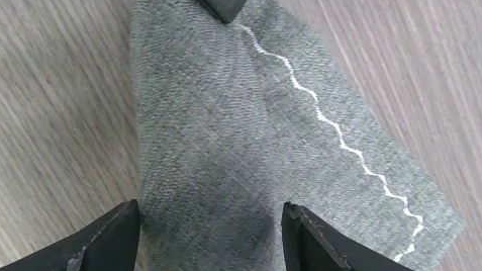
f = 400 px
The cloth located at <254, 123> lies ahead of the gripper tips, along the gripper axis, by 3.4 cm.
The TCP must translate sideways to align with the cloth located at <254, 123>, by 1.7 cm to the right.
